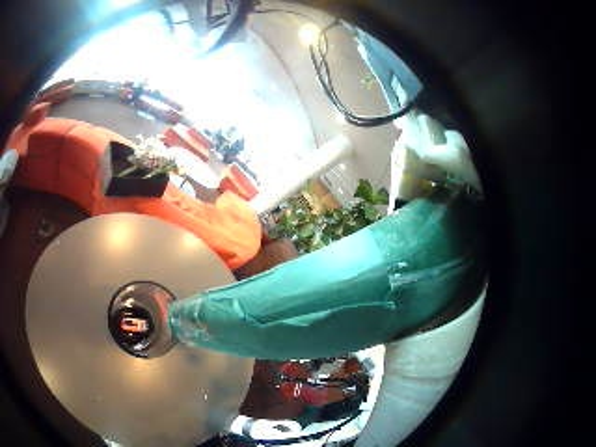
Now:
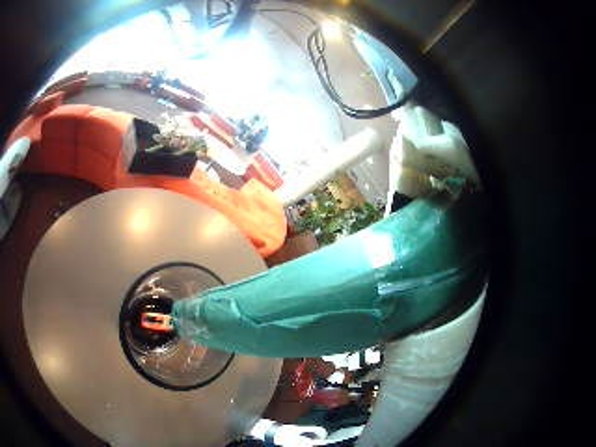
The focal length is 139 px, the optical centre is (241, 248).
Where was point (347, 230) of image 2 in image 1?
[319, 235]
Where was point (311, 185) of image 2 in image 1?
[286, 193]
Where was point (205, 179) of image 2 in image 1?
[179, 196]
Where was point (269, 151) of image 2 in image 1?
[245, 162]
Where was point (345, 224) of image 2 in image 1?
[317, 230]
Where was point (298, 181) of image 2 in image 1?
[274, 190]
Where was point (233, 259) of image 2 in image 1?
[201, 273]
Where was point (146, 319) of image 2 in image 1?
[125, 323]
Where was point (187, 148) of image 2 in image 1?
[159, 168]
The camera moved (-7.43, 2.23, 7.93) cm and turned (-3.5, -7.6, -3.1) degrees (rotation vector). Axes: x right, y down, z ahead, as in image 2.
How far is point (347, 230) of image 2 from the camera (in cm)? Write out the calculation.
In image 1: (319, 235)
Lens distortion: too large to triangulate
Depth by eye ~ 184.9 cm
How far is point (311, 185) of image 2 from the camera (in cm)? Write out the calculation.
In image 1: (286, 193)
Lens distortion: too large to triangulate
Depth by eye ~ 267.7 cm
